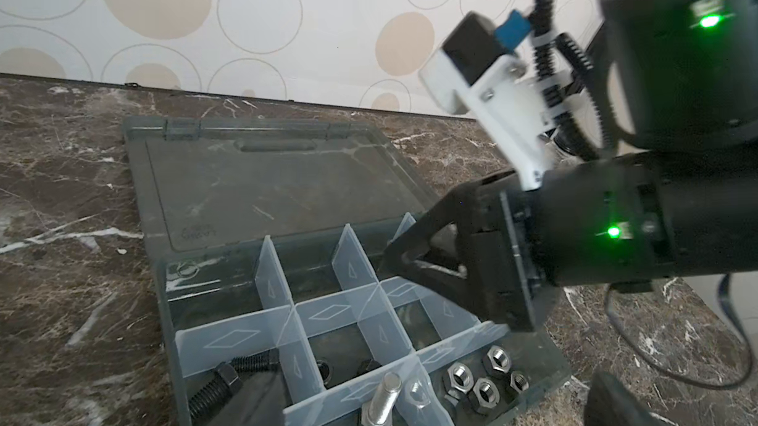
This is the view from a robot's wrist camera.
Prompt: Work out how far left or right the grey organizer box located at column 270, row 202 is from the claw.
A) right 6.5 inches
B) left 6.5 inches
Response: B

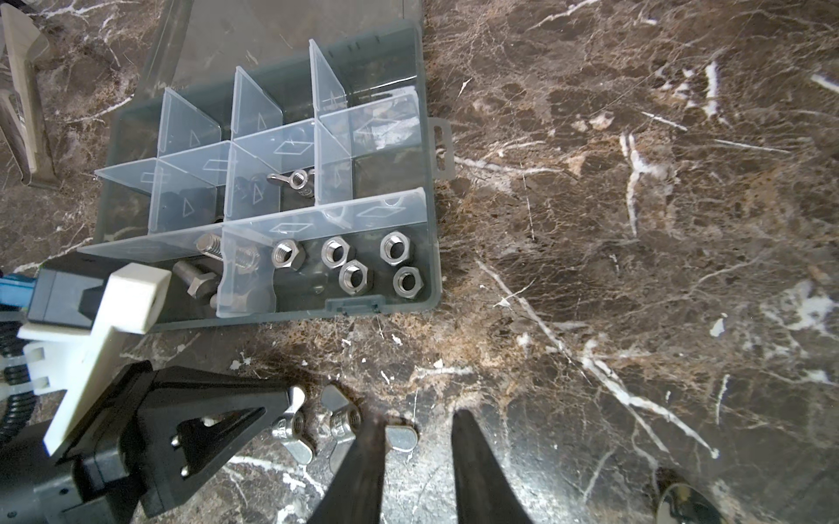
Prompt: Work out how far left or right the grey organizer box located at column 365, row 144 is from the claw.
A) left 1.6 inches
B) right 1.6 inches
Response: A

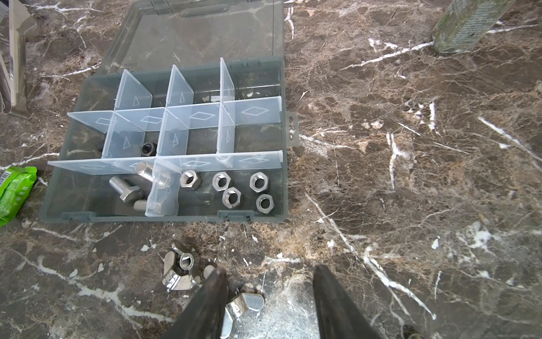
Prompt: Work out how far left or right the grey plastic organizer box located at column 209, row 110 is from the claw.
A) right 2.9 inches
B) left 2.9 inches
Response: B

